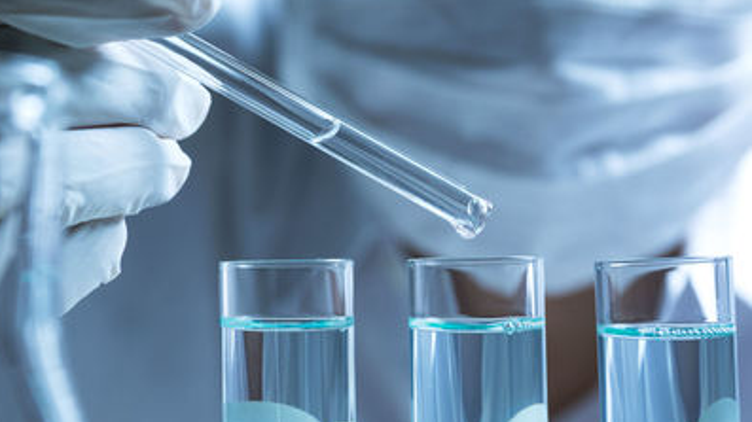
[INFO] lens-to-glass pipette at pixel (319, 129) distance: 0.29 m
[INFO] 3D dist the glass pipette at pixel (319, 129) to the spot at (429, 301): 0.04 m
[INFO] camera range to the spot at (283, 369): 0.27 m
[INFO] the spot at (429, 301) depth: 0.27 m
